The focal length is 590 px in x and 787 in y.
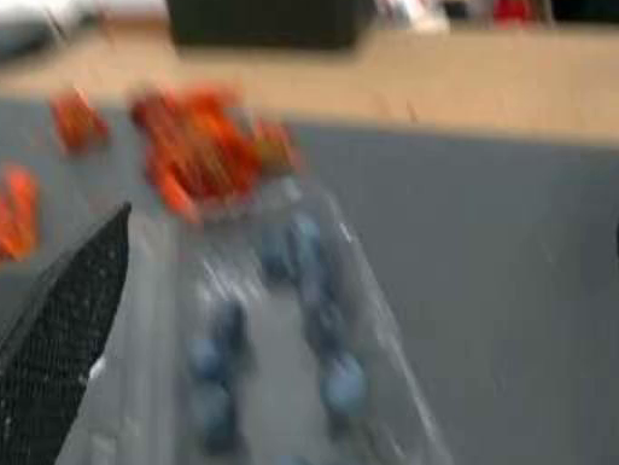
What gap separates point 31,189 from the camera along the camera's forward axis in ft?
1.314

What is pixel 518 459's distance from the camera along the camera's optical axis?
240mm

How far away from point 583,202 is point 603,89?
166mm

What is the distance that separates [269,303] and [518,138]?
23.3 cm

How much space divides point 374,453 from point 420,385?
0.125ft

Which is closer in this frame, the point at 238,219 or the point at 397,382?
the point at 397,382

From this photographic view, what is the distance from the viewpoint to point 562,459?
237 millimetres

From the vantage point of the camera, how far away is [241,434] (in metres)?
0.264

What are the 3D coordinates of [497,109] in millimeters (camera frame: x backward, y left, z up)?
(-488, -158, 77)

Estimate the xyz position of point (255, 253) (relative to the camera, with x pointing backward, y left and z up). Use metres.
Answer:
(-0.367, 0.034, -0.010)

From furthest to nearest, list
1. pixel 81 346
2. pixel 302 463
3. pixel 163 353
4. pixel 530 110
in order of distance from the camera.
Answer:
pixel 530 110
pixel 163 353
pixel 302 463
pixel 81 346

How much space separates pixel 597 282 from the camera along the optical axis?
314 mm

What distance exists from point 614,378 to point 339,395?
0.415 feet

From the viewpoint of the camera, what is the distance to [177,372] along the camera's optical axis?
0.296 meters

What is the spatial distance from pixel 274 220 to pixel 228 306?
93 mm

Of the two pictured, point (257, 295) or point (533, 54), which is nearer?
point (257, 295)

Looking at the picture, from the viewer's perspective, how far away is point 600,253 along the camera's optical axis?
0.333 meters

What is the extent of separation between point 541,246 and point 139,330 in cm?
23.2

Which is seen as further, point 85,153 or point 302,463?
point 85,153

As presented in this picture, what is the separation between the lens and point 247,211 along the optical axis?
401mm

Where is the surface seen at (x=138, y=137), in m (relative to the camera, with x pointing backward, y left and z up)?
(-0.510, 0.149, 0.062)

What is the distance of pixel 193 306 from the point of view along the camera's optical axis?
33.4cm

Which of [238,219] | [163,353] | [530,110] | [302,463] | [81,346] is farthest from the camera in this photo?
[530,110]
